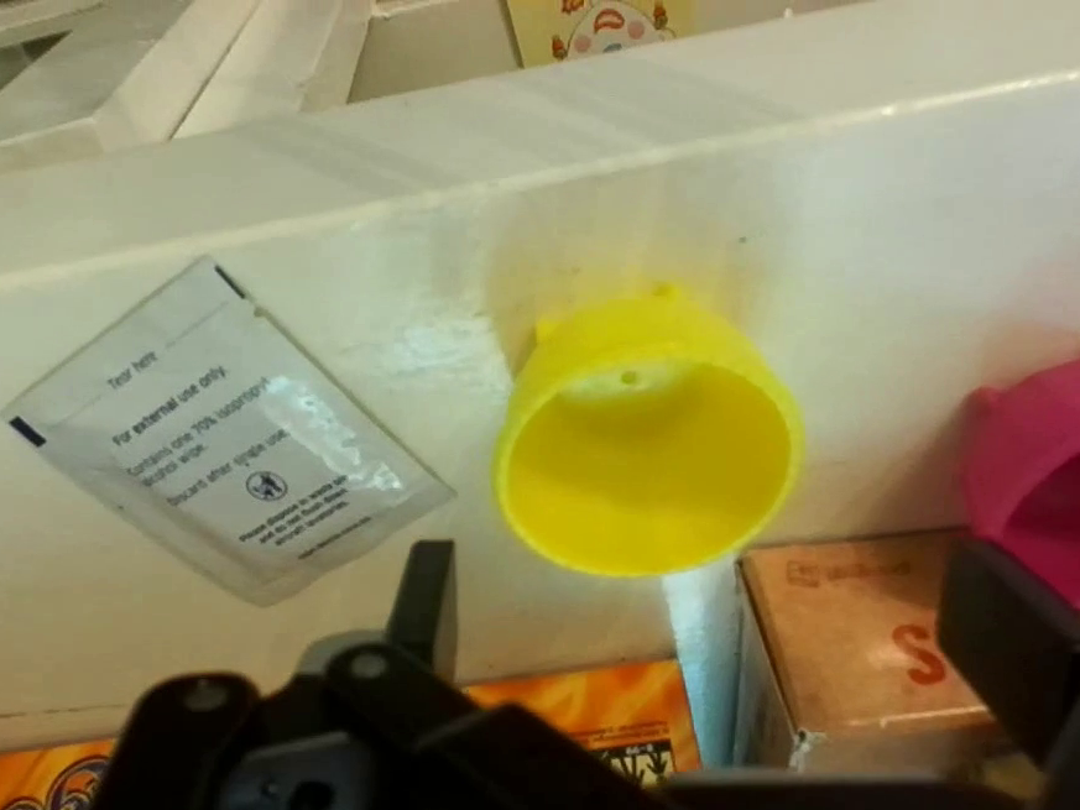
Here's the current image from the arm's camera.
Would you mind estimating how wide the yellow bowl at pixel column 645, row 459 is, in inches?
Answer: The yellow bowl at pixel column 645, row 459: about 2.2 inches.
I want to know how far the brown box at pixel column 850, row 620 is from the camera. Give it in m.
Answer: Roughly 0.216 meters.
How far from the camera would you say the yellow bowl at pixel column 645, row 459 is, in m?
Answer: Maybe 0.198 meters.
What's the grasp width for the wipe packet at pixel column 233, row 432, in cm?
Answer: 7.9 centimeters or so.
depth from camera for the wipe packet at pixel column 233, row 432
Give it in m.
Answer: Roughly 0.197 meters.
